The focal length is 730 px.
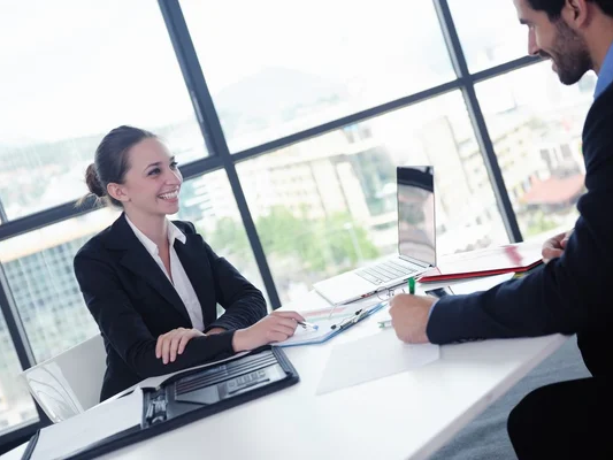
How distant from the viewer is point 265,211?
13.1 feet

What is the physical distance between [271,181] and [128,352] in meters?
2.08

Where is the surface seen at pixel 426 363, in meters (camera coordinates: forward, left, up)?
(1.34, -0.22, -0.24)

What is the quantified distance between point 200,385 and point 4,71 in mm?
2732

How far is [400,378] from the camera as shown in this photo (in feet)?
4.29

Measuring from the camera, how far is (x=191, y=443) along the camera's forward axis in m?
1.30

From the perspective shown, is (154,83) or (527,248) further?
(154,83)

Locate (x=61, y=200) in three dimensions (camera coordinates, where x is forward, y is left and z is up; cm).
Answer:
(378, 126, 15)

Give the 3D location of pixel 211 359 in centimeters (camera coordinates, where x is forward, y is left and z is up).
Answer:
(184, 24, -32)

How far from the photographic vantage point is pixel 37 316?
148 inches

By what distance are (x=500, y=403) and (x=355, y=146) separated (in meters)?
1.74

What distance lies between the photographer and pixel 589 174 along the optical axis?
1.22 m

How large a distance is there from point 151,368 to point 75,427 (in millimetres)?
354

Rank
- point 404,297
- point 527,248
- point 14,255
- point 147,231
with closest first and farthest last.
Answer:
point 404,297, point 527,248, point 147,231, point 14,255

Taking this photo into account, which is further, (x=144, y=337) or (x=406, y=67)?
(x=406, y=67)

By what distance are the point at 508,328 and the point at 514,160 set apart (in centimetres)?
311

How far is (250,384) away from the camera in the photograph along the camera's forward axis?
1499mm

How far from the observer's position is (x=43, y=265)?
3.76 meters

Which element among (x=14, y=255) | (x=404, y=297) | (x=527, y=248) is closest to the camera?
(x=404, y=297)

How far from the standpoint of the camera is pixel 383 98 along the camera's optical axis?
4129mm

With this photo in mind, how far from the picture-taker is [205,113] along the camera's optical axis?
3885 millimetres

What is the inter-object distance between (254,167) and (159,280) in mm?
1740

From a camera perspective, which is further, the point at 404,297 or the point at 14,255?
the point at 14,255
